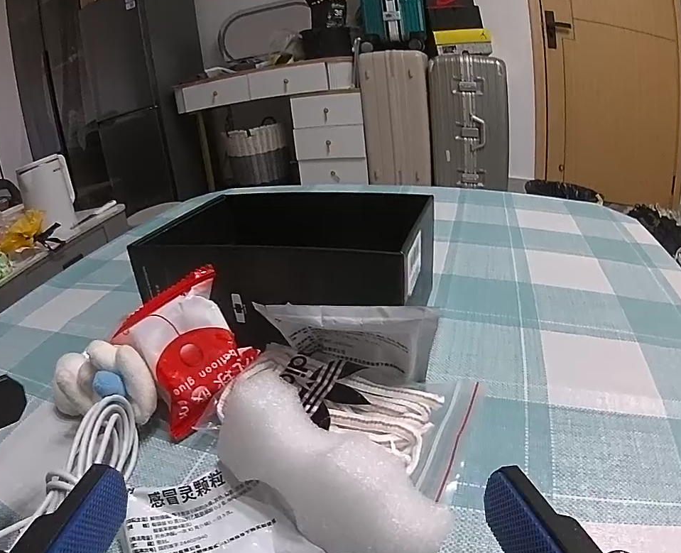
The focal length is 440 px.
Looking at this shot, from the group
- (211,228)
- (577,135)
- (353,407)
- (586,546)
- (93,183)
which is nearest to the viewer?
(586,546)

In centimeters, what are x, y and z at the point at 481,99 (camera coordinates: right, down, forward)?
(60.8, -77.9, 170.5)

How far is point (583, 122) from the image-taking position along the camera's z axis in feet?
6.616

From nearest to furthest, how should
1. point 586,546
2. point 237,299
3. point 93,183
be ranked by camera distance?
point 586,546
point 237,299
point 93,183

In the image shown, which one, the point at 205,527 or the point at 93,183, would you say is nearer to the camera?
the point at 205,527

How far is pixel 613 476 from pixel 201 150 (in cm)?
254.3

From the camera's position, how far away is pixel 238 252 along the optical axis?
0.231 meters

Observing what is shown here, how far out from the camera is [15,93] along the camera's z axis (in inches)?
90.81

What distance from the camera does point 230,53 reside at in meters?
2.287

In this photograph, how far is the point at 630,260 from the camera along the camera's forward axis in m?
0.372

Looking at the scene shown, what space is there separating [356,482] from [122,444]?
115 mm

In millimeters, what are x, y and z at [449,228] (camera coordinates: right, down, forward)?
(117, -53, 460)

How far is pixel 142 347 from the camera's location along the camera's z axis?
0.191 meters

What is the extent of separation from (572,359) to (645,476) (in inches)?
3.76

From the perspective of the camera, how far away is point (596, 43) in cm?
179.3

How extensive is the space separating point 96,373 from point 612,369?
28.6cm

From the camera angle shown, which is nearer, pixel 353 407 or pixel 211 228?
pixel 353 407

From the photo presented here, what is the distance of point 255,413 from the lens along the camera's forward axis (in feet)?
0.483

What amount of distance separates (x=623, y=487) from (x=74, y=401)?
27.1cm

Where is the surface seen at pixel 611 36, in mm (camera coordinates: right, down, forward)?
(1452, -1353, 1742)

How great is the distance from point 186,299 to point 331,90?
6.314 ft

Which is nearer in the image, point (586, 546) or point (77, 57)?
point (586, 546)

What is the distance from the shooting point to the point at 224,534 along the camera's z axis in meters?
0.142
